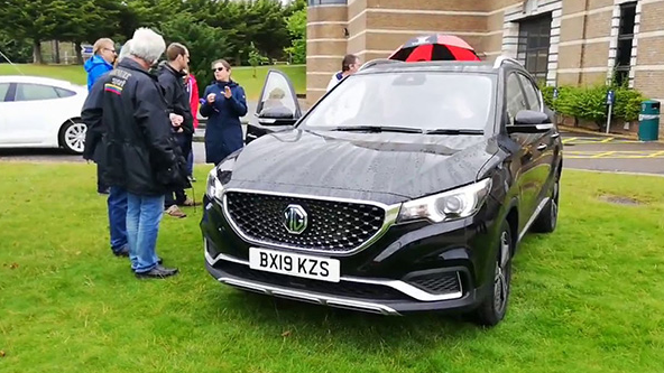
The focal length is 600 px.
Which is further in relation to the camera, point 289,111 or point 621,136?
point 621,136

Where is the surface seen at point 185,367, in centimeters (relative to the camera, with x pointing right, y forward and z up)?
(-77, 312, -95)

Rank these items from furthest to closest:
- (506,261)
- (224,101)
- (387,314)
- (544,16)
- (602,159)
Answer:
(544,16), (602,159), (224,101), (506,261), (387,314)

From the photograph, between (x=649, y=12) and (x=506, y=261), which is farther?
(x=649, y=12)

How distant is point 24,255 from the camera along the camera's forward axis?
16.5 feet

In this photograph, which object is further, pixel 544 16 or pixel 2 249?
pixel 544 16

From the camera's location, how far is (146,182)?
414 centimetres

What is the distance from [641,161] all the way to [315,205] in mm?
11274

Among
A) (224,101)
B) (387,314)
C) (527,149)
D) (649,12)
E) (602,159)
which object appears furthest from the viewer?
(649,12)

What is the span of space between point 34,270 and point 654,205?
6.92 meters

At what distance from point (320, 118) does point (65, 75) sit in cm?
4212

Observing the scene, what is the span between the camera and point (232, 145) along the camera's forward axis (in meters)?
6.75

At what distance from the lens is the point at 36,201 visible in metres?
7.17

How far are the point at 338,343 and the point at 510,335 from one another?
1040 mm

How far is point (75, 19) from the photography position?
1644 inches

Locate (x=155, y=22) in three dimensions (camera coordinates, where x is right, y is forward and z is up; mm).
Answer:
(-14178, 48258, 13139)

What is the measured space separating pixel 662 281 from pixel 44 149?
11443 millimetres

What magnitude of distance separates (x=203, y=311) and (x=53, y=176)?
237 inches

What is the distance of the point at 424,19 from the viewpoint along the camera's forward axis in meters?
31.7

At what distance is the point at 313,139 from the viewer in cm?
401

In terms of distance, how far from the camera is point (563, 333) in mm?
3609

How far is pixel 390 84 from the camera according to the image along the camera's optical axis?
461cm

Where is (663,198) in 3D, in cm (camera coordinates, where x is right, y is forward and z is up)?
(438, 785, -16)
